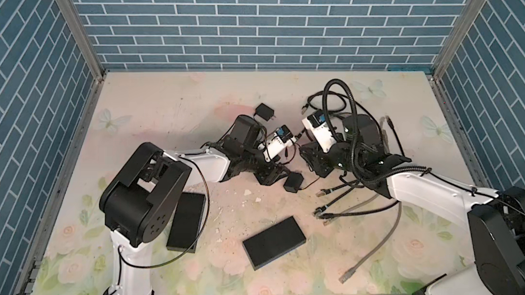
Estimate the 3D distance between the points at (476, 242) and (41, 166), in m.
0.987
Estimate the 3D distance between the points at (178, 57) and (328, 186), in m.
0.659
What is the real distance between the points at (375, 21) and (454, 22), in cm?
25.5
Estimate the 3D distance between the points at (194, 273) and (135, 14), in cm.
76.2
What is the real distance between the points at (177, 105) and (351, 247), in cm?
66.1
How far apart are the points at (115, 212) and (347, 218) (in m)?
0.598
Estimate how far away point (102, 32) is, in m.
1.152
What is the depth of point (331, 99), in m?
1.157
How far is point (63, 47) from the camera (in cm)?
106.9
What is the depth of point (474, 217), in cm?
46.5
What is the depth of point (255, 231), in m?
0.881
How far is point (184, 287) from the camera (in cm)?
80.6
